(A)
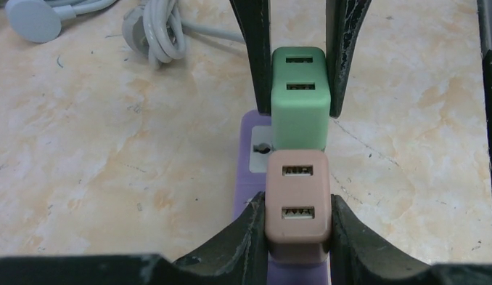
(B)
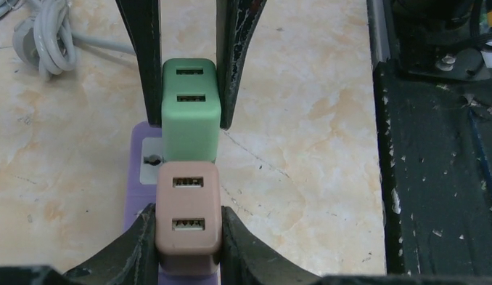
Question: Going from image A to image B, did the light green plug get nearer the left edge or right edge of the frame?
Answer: Left edge

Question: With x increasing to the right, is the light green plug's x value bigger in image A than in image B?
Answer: Yes

